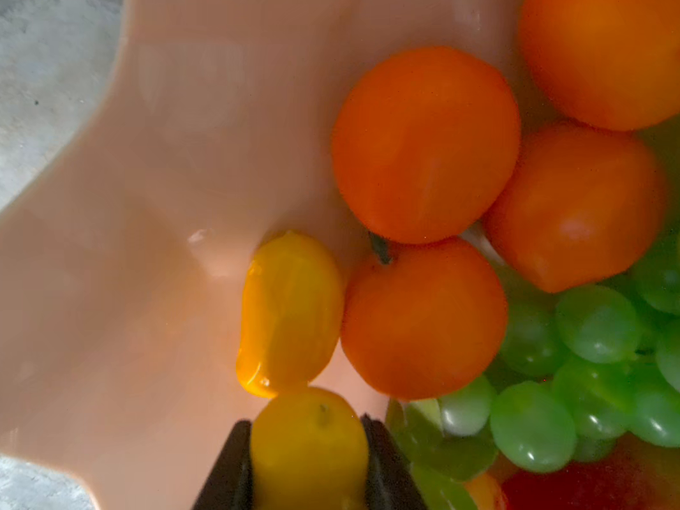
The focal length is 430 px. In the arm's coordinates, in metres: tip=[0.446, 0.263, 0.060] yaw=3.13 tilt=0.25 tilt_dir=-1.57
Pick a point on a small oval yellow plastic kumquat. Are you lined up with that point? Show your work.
Small oval yellow plastic kumquat: pixel (309, 483)
Where the gripper would land: (300, 444)
Offset right in the image ≈ 0.002 m
Offset up in the image ≈ 0.007 m, ignoring height (the point only appears below the landing spot because of the viewpoint)
Image right, in the arm's axes = (cos(yaw), sin(yaw)) = (cos(3.13), sin(3.13)) = (-1.000, 0.012)
Image up, in the arm's axes = (-sin(yaw), cos(yaw)) = (-0.012, -1.000)
Move = offset right × image right + offset up × image up = 0.002 × (-1.000, 0.012) + 0.007 × (-0.012, -1.000) = (-0.002, -0.007) m
Goal = tip + move = (0.446, 0.263) + (-0.002, -0.007) = (0.444, 0.256) m
Distance to move = √((-0.002)² + (-0.007)²) = 0.007 m
Lined up (within 0.02 m)? 0.007 < 0.02, so yes
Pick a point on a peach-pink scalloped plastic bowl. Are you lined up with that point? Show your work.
Peach-pink scalloped plastic bowl: pixel (206, 19)
Where the gripper would land: (300, 444)
Offset right in the image ≈ -0.017 m
Offset up in the image ≈ 0.082 m
Image right, in the arm's axes = (cos(yaw), sin(yaw)) = (cos(3.13), sin(3.13)) = (-1.000, 0.012)
Image up, in the arm's axes = (-sin(yaw), cos(yaw)) = (-0.012, -1.000)
Move = offset right × image right + offset up × image up = -0.017 × (-1.000, 0.012) + 0.082 × (-0.012, -1.000) = (0.016, -0.082) m
Goal = tip + move = (0.446, 0.263) + (0.016, -0.082) = (0.462, 0.181) m
Distance to move = √(0.016² + (-0.082)²) = 0.084 m
Lined up (within 0.02 m)? 0.084 ≥ 0.02, so no
